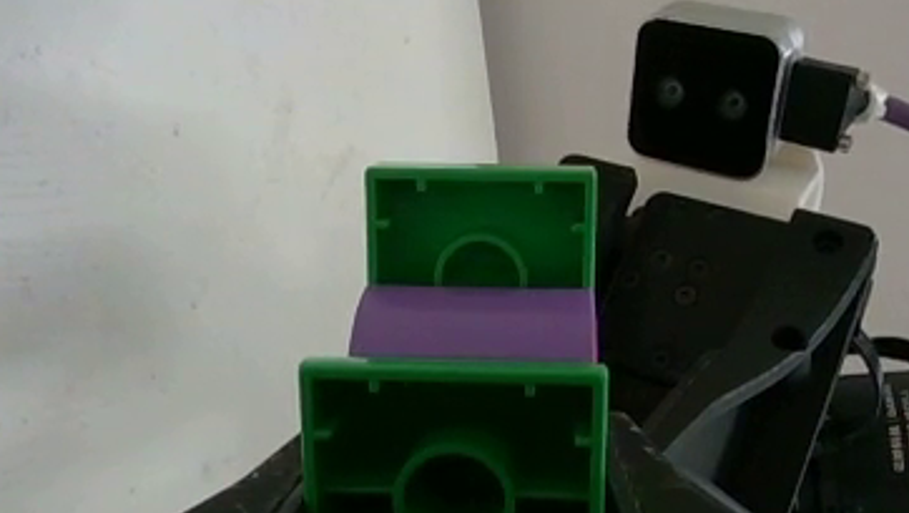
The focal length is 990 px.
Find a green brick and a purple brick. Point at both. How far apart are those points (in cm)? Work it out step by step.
Green brick: at (455, 471), depth ≈ 11.4 cm
Purple brick: at (405, 320), depth ≈ 12.4 cm
Gap across the image ≈ 1.9 cm
Depth gap = 12.4 − 11.4 = 1.0 cm
Straight-line distance = √(gap across the image² + depth gap²) = √(1.9² + 1.0²) = 2.1 cm
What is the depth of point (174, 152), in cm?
35.1
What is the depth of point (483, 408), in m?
0.108
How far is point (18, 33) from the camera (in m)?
0.282
